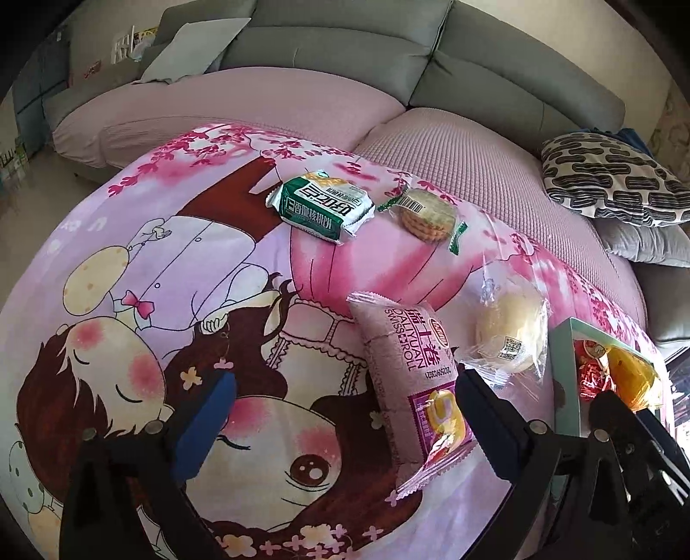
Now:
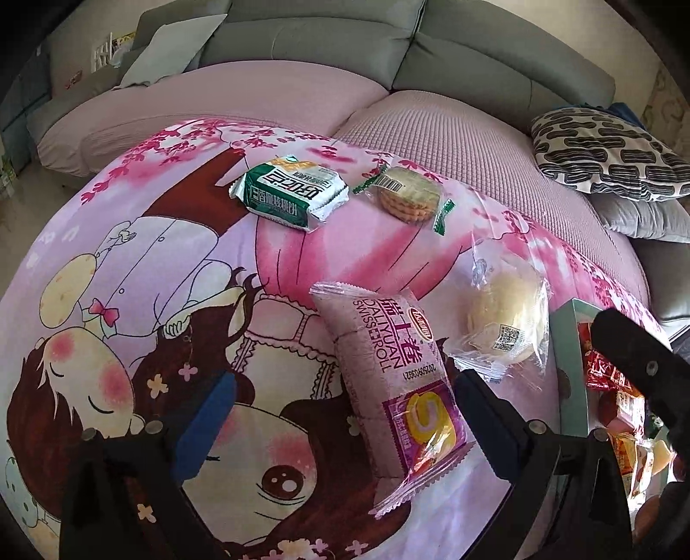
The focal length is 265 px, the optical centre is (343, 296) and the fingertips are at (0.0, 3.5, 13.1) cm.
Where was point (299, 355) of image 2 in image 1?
[329, 356]
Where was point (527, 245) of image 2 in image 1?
[531, 267]
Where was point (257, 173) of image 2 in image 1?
[293, 186]
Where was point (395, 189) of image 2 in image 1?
[416, 210]
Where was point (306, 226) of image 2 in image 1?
[338, 240]
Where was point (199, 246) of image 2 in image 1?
[237, 249]
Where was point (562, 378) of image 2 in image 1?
[558, 388]
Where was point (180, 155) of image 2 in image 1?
[210, 159]
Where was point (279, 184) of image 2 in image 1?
[314, 198]
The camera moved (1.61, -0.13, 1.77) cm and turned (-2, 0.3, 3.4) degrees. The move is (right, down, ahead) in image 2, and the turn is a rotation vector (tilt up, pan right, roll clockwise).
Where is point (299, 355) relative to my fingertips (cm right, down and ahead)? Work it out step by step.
Match in image 1: (329, 356)
Lens distortion: small
With the camera's turn undone = (329, 356) rotated by (2, -0.3, -3.4) degrees = (331, 347)
Shift in x = 331 − 299 = 32 px
Pixels from centre = 331 − 343 = -12 px
Depth = (focal length × move right − pixels from centre × move ahead) ÷ shift = (265 × 1.61 − (-12) × 1.77) ÷ 32 = (426.65 − (-21.24)) ÷ 32 = 447.89 ÷ 32 = 14.0 cm
Right of the camera = (x − centre x) × depth ÷ focal length = (299 − 343) × 14.0 ÷ 265 = -2.3 cm
Down from the camera = (y − centre y) × depth ÷ focal length = (355 − 296) × 14.0 ÷ 265 = 3.1 cm
From the fingertips = (right, down, depth) − fingertips = (-2.3, 3.1, 14.0) − (0.0, 3.5, 13.1) = (-2.3, -0.4, 0.9) cm
Between the fingers? maybe
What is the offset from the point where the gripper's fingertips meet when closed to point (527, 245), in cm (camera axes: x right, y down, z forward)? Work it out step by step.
Match in image 1: (531, 267)
Lens distortion: too large to triangulate
Estimated depth ≈ 22.0 cm
Right of the camera ≈ 18.7 cm
Down from the camera ≈ -5.2 cm
From the fingertips = (right, down, depth) − fingertips = (18.7, -5.2, 22.0) − (0.0, 3.5, 13.1) = (18.7, -8.7, 8.9) cm
Between the fingers? no
